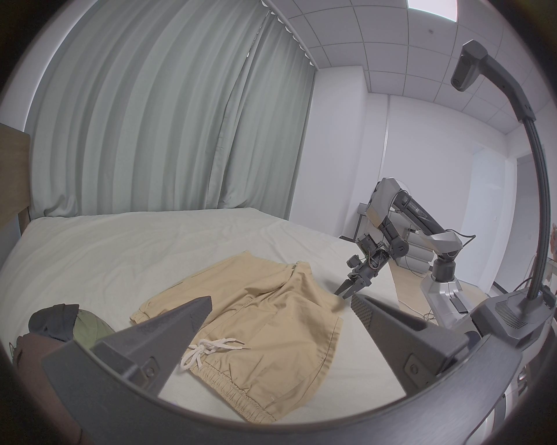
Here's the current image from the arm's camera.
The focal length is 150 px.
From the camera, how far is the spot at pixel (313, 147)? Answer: about 213.4 cm
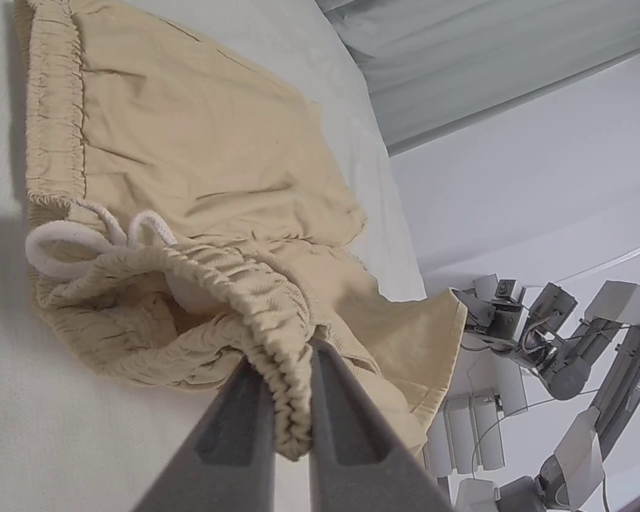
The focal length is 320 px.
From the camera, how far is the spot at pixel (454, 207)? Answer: about 213.5 cm
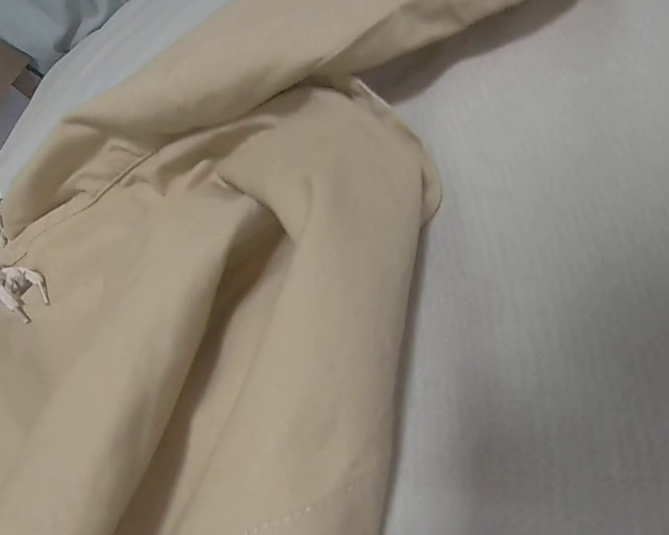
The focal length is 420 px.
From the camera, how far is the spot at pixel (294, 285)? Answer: about 10.7 cm
